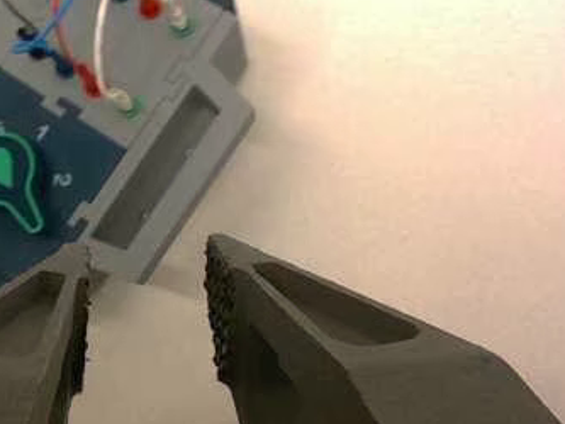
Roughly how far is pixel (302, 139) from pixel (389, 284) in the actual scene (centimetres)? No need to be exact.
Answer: 10
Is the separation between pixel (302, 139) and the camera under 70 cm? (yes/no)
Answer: Yes.
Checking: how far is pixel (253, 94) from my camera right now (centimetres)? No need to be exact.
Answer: 49
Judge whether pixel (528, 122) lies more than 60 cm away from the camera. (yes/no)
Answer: No.
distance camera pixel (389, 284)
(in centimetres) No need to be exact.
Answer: 47
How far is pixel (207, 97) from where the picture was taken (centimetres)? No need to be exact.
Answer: 40
